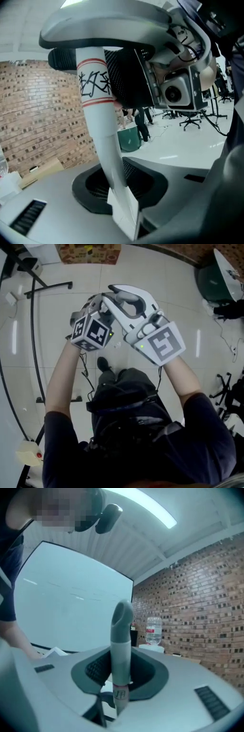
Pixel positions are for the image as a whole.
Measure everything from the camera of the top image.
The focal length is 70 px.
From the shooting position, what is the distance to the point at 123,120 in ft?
8.071

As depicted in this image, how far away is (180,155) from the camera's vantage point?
3.267 ft

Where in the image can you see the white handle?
(102,129)

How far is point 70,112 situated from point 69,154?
70.9 cm

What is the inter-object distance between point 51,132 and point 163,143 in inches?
86.16

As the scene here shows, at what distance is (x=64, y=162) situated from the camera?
2.706ft

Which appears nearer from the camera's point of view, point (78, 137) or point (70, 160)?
point (70, 160)

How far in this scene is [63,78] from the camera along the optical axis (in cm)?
100.4

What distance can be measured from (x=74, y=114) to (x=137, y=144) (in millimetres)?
1550

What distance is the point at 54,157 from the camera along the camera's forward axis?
71.2 cm

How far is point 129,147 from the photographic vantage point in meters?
1.679

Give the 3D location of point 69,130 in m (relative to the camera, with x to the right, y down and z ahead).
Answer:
(-0.859, 0.146, 1.018)

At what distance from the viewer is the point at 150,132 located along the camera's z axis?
2.482 metres

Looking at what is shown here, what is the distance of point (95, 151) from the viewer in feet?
4.407

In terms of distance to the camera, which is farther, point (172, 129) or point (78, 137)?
point (172, 129)

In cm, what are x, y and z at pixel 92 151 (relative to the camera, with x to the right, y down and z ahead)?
(-57.4, 58.9, 128.3)

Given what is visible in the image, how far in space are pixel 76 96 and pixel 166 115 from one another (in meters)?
4.090

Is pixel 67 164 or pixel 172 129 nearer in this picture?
pixel 67 164
